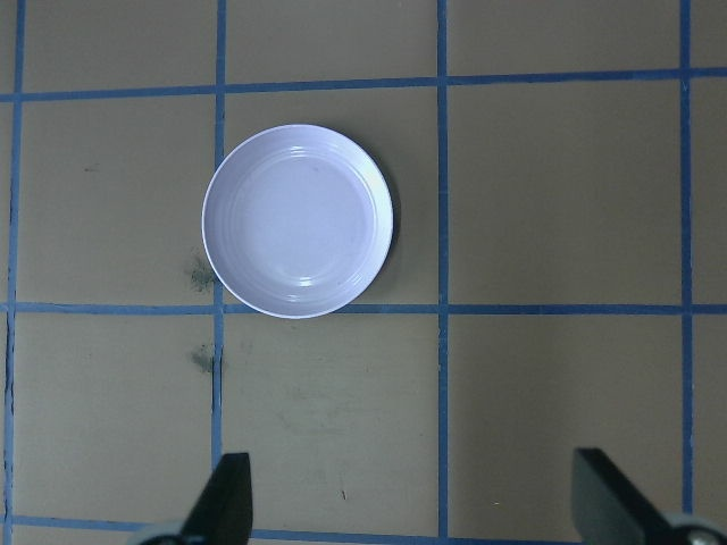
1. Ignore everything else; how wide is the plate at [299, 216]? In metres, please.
roughly 0.193 metres
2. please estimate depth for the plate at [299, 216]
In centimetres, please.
It's roughly 55.1 centimetres from the lens.
